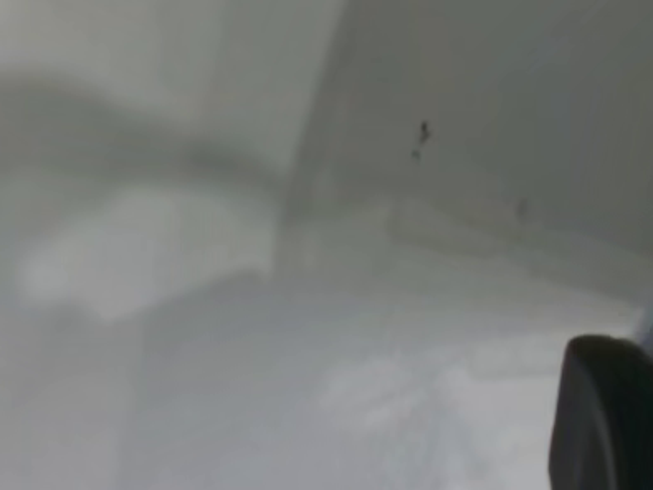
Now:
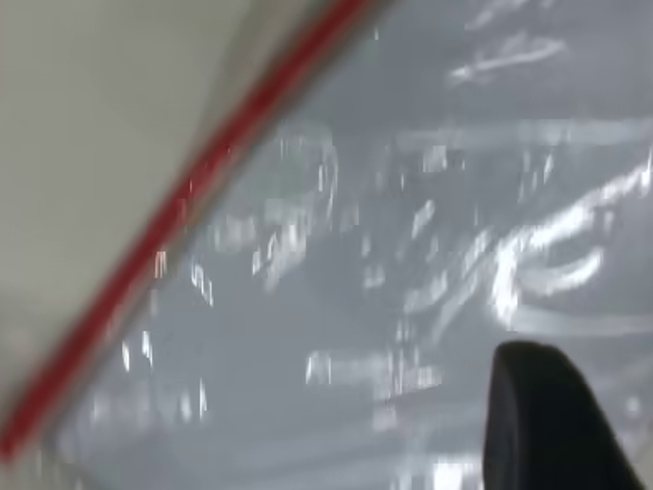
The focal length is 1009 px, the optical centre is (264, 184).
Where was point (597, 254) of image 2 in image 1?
out of view
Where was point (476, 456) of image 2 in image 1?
on the gripper
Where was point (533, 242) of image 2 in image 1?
out of view
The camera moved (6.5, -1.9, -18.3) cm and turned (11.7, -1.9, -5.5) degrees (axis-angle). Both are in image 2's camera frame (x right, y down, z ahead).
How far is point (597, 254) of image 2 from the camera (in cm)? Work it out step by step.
Match in image 1: out of view, so can't triangulate
Depth ≈ 44.6 cm
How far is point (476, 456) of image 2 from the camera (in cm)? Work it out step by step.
Match in image 1: it moves with the camera, so can't triangulate
Depth ≈ 9.8 cm
